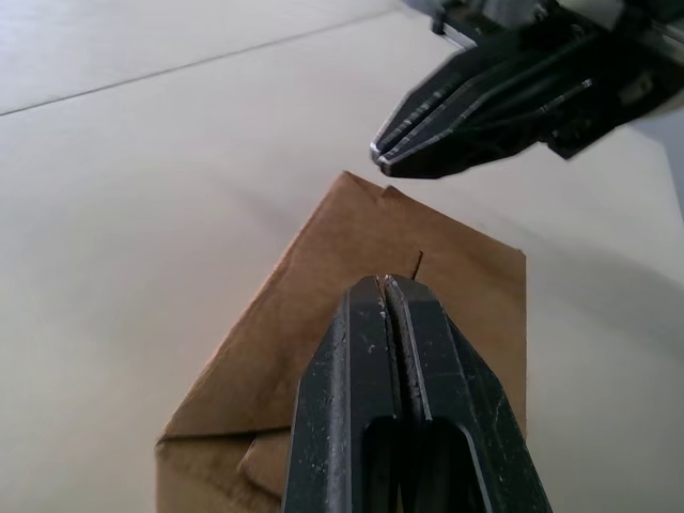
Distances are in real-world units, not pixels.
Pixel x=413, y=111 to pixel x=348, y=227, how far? ~0.038 metres
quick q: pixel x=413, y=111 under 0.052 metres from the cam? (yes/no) no
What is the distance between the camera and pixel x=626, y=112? ~0.130 metres
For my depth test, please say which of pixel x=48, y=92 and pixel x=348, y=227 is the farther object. pixel x=48, y=92
